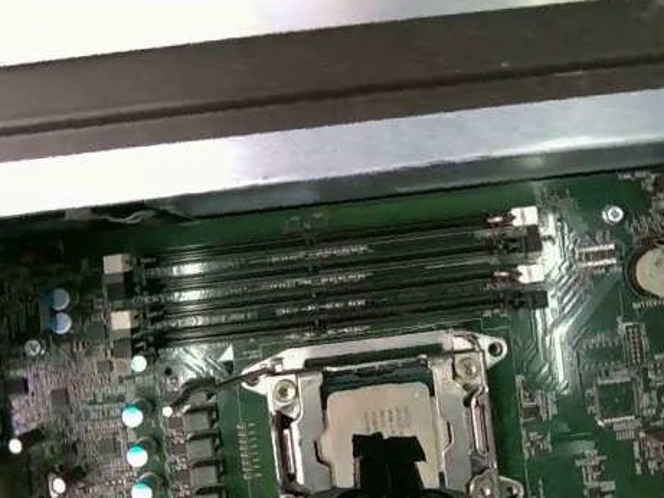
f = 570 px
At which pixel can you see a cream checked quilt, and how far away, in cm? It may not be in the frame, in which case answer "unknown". unknown
Find the case wall and give the pixel. It may not be in the frame, in which case answer "unknown". (352, 77)
